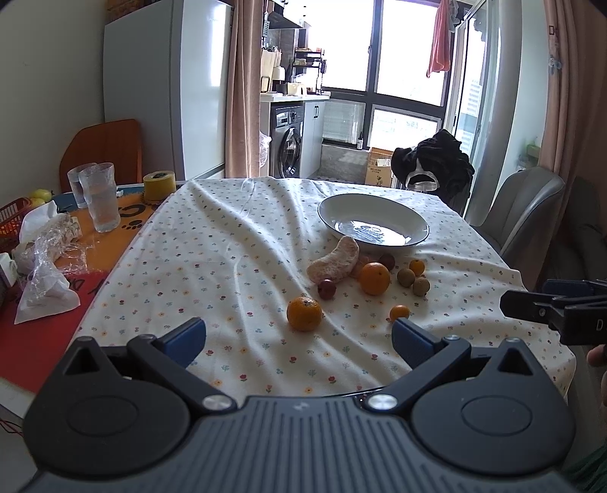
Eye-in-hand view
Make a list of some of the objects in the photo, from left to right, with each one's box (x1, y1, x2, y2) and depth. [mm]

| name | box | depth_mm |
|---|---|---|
| orange chair | [59, 119, 142, 192] | 979 |
| clear plastic cup | [67, 163, 97, 209] | 488 |
| clear plastic cup | [79, 163, 120, 233] | 417 |
| yellow tape roll | [143, 171, 176, 202] | 594 |
| clear plastic bag | [259, 132, 272, 168] | 1665 |
| orange fruit | [286, 296, 322, 331] | 307 |
| white round plate | [318, 193, 429, 247] | 555 |
| dark red grape | [318, 279, 337, 300] | 360 |
| orange fruit | [358, 262, 391, 295] | 364 |
| dark red grape | [378, 254, 396, 271] | 426 |
| orange fruit | [389, 305, 410, 322] | 330 |
| brown longan fruit | [397, 268, 415, 287] | 392 |
| orange fruit | [409, 259, 425, 277] | 417 |
| gray chair | [475, 167, 565, 290] | 875 |

